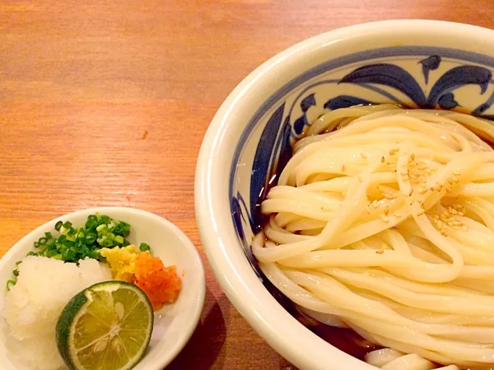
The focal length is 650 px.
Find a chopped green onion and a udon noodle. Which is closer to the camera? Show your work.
Chopped green onion: at (81, 241), depth ≈ 30.0 cm
Udon noodle: at (434, 240), depth ≈ 24.0 cm
Comparison: 24.0 < 30.0
Closer to the camera: udon noodle
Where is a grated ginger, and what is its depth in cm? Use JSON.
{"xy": [122, 262], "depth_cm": 29.9}
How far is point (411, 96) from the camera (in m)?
0.283
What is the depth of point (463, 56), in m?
0.264
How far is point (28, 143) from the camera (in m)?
0.351
